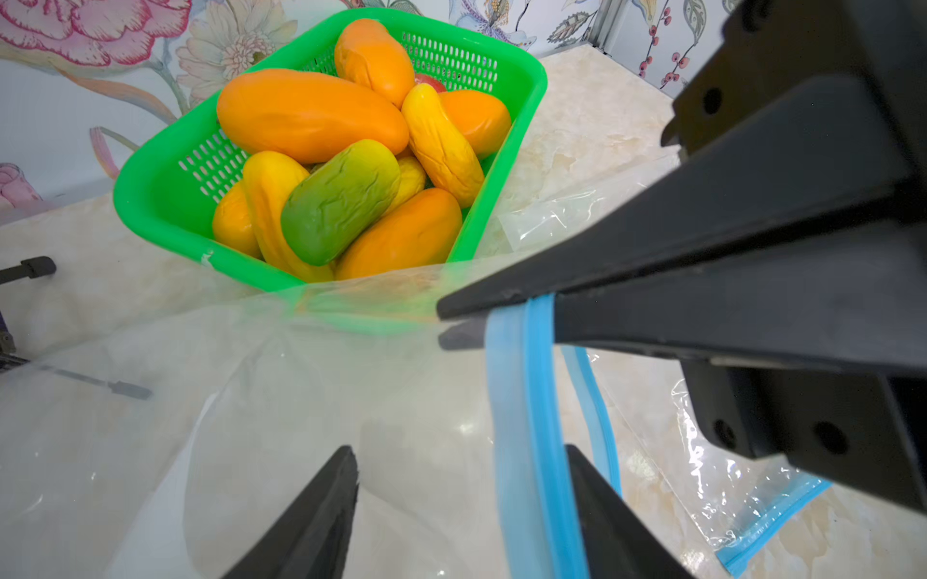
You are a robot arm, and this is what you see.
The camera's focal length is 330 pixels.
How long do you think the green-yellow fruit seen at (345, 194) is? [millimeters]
108 millimeters
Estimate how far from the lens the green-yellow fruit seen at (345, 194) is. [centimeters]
23.7 centimeters
